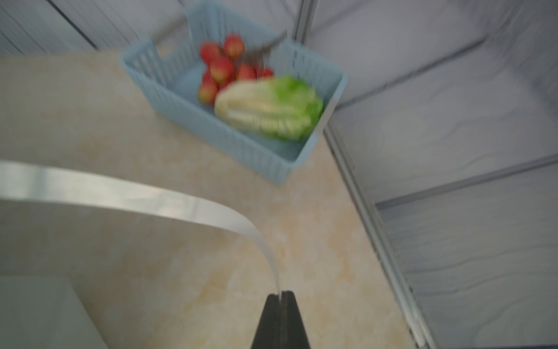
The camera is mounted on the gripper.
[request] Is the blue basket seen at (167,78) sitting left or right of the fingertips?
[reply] left
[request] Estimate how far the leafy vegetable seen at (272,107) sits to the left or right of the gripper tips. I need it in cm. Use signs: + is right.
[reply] -0.9
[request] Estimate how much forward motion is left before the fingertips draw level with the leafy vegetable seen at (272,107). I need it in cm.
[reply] 26.1
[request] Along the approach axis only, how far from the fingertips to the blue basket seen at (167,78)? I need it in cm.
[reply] 29.9
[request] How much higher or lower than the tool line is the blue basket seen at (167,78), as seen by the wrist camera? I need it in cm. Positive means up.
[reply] 9.1
